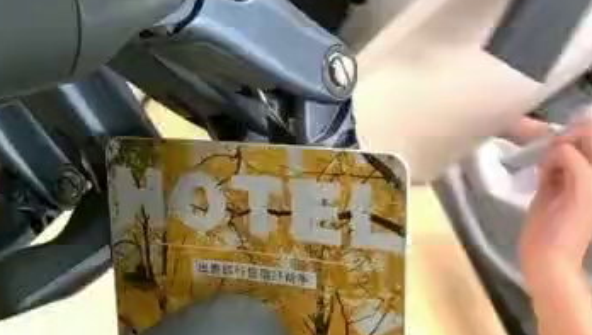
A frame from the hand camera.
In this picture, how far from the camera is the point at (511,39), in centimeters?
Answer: Close to 36.9 centimeters.
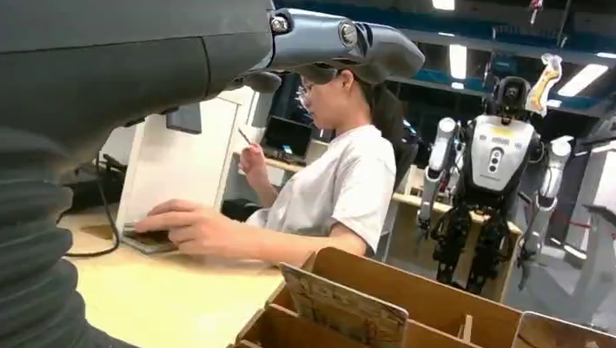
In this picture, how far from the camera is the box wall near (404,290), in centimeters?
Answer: Close to 21.5 centimeters.
